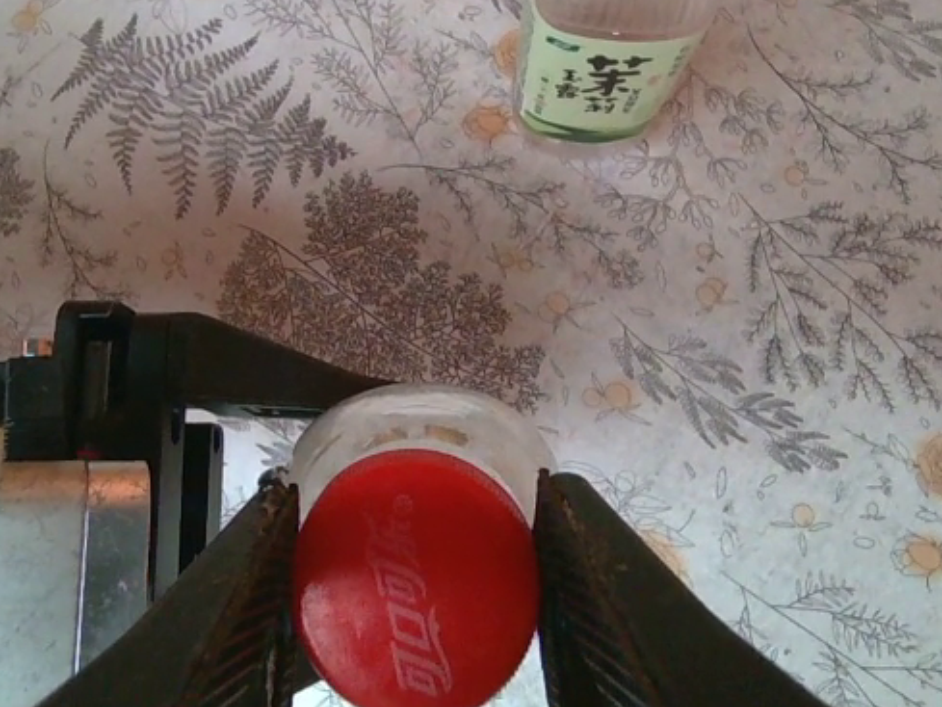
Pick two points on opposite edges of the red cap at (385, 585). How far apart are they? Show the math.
True size ≈ 2.8 cm
Edge pixels: (295, 585), (538, 585)
Apparent size = 538 - 295 = 243 px
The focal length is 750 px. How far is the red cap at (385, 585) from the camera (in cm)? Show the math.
Distance = focal length * true size / apparent size = 750 * 2.8 / 243 = 8.6 cm
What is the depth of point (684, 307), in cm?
33.2
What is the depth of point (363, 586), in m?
0.085
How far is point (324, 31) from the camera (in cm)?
37.5
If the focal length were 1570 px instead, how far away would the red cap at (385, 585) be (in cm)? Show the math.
Distance = focal length * true size / apparent size = 1570 * 2.8 / 243 = 18.1 cm
